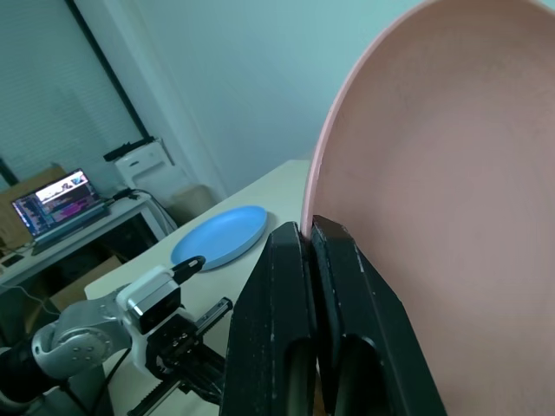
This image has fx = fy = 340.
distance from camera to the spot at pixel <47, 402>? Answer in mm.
approximately 337 mm
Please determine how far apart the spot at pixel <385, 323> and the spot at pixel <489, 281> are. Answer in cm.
approximately 9.8 cm
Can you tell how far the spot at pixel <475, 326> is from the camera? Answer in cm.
approximately 12.9 cm
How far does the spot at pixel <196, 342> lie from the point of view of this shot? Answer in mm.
approximately 282 mm
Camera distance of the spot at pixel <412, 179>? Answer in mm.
approximately 125 mm
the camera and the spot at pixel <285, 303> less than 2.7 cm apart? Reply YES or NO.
NO
